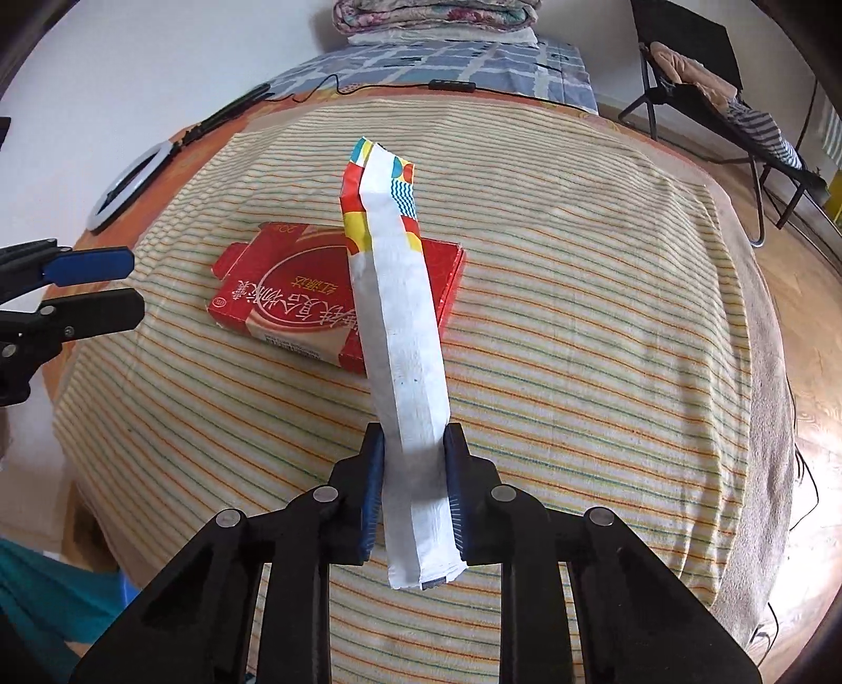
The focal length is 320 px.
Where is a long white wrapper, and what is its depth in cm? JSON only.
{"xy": [390, 281], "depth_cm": 12.1}
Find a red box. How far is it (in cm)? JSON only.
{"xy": [284, 293], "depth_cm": 16.0}
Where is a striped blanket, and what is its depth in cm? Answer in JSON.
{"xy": [598, 364], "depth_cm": 14.8}
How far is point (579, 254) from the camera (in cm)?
17.7
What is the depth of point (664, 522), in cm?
10.5
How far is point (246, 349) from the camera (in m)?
0.171
